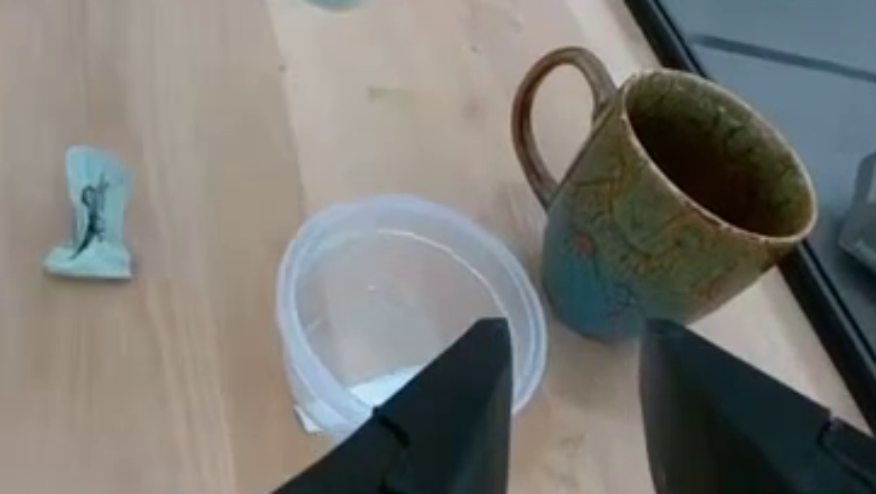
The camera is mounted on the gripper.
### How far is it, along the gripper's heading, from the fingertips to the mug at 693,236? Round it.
19 centimetres.

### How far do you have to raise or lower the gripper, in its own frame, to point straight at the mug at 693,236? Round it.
You'd move 6 centimetres down.

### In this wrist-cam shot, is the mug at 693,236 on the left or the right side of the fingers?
Right, I think.

